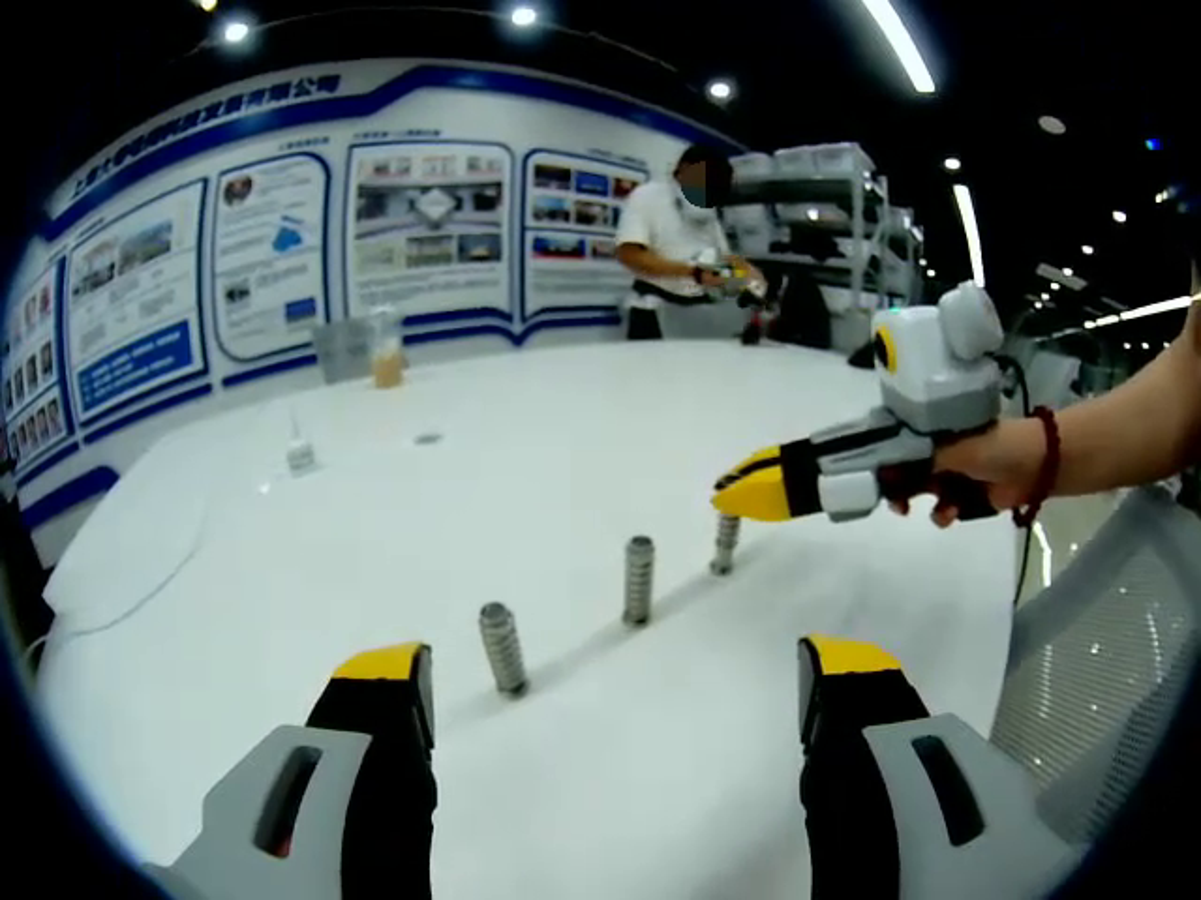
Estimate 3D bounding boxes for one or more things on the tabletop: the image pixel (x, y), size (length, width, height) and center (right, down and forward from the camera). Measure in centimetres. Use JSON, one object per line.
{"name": "metal spring", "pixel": [498, 627], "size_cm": [1.5, 0.7, 5.7], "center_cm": [-4.4, 9.3, 15.9]}
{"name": "metal spring", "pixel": [640, 550], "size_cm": [1.3, 1.2, 5.7], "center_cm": [2.0, 7.4, 20.5]}

